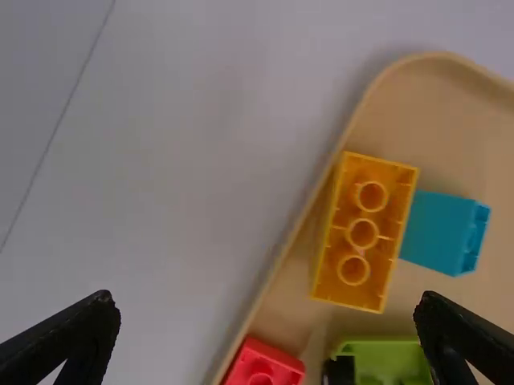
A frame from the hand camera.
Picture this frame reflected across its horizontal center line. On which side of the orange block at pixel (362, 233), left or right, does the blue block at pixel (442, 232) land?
right
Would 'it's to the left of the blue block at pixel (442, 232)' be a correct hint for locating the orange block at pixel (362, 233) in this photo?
yes
